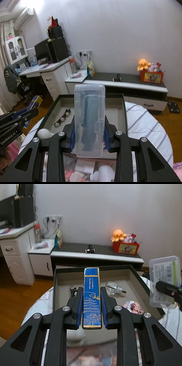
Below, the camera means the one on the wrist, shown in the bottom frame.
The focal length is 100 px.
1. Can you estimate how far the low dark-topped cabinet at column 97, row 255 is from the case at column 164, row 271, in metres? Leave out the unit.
1.008
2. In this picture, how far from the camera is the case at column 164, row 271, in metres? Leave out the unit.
0.127
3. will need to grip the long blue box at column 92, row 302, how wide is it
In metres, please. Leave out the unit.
0.019
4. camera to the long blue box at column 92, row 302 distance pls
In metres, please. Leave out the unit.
0.092
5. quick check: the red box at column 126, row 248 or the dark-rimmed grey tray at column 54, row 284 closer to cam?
dark-rimmed grey tray
